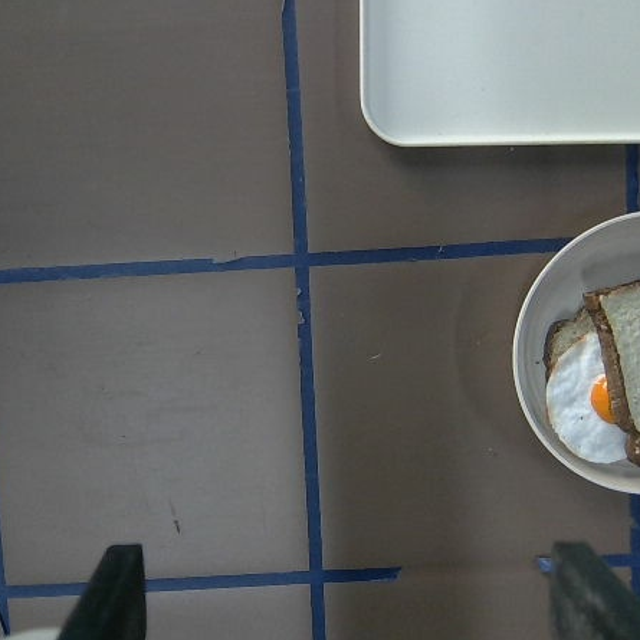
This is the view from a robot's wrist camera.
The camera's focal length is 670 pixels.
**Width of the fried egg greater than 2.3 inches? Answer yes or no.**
No.

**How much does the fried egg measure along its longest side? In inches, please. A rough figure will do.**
3 inches.

